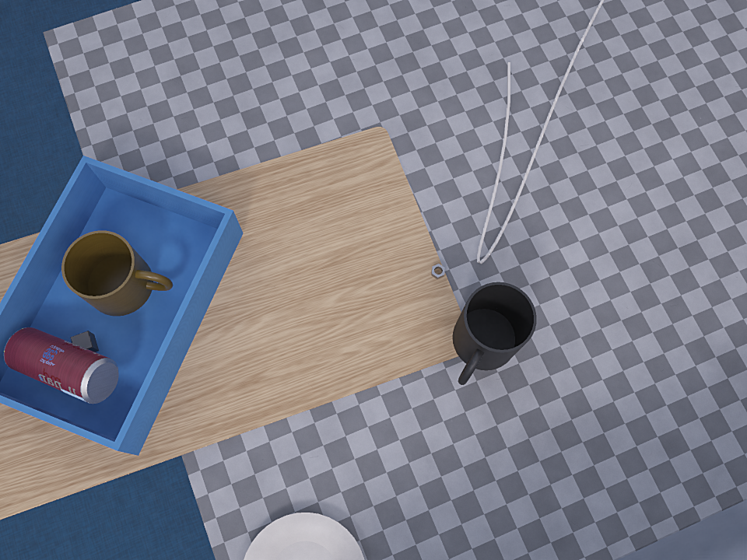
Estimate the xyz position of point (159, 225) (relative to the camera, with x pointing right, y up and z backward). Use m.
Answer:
(-0.276, 0.070, -0.927)

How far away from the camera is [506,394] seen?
872 mm

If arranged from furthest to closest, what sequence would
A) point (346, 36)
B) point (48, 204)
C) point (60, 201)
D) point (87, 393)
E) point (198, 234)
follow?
point (48, 204) → point (346, 36) → point (198, 234) → point (60, 201) → point (87, 393)

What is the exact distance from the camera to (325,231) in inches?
36.64

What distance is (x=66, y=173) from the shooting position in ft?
5.686

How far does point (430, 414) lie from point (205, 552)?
2.766 feet

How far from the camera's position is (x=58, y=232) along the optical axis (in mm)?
871

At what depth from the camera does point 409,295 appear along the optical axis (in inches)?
35.66

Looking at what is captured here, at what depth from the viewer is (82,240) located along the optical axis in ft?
2.760

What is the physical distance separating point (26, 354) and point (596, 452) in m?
0.670

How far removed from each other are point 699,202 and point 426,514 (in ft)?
1.772

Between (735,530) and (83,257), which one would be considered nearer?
(83,257)

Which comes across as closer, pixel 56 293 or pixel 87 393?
pixel 87 393

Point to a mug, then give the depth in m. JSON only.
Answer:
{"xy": [493, 327], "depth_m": 0.891}

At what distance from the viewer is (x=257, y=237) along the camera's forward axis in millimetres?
927

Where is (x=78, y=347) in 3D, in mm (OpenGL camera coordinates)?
(-335, -76, -814)

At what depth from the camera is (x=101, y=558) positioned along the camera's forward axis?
1.474m

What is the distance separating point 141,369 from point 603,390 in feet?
1.844
